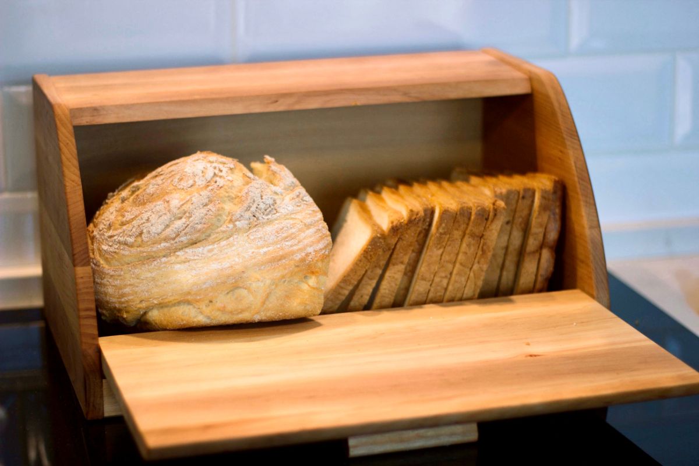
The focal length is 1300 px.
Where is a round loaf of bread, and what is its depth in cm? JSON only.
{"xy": [209, 246], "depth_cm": 94.2}
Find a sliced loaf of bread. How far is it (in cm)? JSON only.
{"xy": [399, 247], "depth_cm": 101.1}
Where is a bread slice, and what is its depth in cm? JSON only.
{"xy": [506, 226], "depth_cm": 103.6}
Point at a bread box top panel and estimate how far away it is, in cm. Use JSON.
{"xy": [285, 86], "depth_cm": 102.4}
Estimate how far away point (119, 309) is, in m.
0.956
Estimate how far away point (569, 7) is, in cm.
118.9
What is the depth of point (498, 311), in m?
0.995
